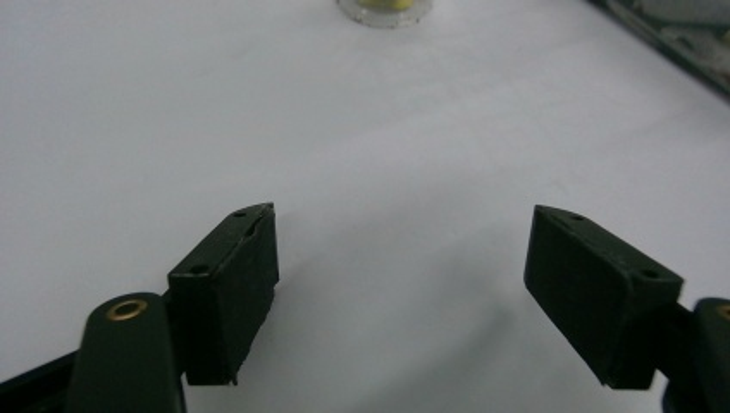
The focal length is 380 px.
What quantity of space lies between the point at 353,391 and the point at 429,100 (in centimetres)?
11.2

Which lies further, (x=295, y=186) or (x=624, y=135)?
(x=624, y=135)

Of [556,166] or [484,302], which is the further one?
[556,166]

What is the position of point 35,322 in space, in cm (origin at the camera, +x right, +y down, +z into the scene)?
(-9.1, 3.2, 10.2)

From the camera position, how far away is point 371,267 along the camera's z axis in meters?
0.116

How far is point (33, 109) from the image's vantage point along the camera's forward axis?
140 millimetres

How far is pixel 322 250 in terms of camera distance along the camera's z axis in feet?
0.386

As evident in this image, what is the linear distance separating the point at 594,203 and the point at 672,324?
0.262 ft

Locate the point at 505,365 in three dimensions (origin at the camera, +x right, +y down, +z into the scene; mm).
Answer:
(39, 44, 103)

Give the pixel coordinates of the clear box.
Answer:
[680, 40]

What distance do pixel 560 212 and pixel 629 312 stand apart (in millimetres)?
30

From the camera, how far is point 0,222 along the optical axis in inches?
4.57

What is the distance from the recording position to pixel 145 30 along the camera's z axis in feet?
0.546

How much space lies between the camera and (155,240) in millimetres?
116

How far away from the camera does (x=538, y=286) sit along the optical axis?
3.57 inches

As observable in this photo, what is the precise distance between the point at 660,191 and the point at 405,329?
4.35 inches

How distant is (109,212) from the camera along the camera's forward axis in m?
0.120

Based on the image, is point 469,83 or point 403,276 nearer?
point 403,276
